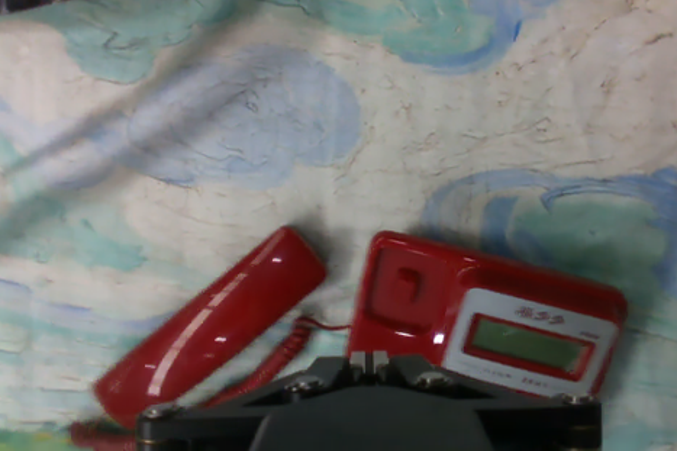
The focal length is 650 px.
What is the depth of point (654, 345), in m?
0.450
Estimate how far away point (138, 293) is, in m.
0.462
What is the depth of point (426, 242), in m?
0.399
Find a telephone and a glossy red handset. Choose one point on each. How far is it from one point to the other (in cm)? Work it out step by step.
Telephone: pixel (513, 322), depth ~ 39.1 cm
Glossy red handset: pixel (205, 335), depth ~ 42.9 cm
Offset across the image ~ 19.5 cm
Depth offset = 42.9 - 39.1 = 3.8 cm
Distance = sqrt(offset across the image**2 + depth offset**2) = sqrt(19.5**2 + 3.8**2) = 19.9 cm
